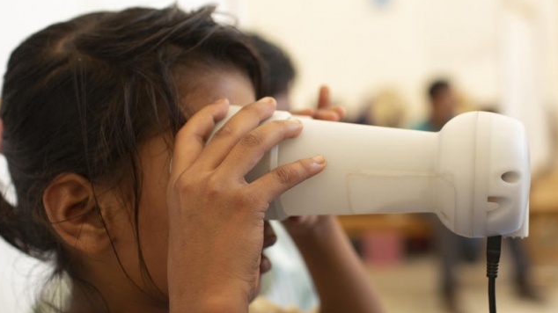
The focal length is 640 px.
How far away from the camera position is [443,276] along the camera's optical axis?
124 inches

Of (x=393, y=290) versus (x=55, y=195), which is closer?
(x=55, y=195)

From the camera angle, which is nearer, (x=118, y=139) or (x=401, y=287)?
(x=118, y=139)

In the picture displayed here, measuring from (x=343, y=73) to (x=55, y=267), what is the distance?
491 cm

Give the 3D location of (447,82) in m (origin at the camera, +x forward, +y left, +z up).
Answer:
(3.49, -0.93, 0.41)

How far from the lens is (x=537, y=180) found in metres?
4.24

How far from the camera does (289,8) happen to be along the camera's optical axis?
18.7ft

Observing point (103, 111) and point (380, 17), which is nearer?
point (103, 111)

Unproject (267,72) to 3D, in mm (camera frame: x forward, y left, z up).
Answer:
(785, 14, 103)

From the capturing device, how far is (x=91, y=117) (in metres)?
0.63

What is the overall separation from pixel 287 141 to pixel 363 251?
3736mm

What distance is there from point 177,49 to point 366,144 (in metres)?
0.23

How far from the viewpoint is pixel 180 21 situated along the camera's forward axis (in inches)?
26.4

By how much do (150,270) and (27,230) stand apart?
0.18m

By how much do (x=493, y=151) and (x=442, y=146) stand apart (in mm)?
43

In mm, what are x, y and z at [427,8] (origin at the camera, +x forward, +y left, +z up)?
(5311, -1240, 1239)

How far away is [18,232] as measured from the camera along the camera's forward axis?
0.74 meters

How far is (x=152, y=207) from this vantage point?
615mm

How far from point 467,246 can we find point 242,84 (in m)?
3.27

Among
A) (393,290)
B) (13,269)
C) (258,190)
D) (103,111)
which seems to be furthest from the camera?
(393,290)

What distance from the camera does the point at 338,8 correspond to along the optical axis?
18.2 feet

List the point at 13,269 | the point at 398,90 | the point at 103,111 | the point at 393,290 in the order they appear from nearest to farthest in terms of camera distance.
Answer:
the point at 103,111 → the point at 13,269 → the point at 393,290 → the point at 398,90

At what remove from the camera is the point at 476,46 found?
5198 millimetres
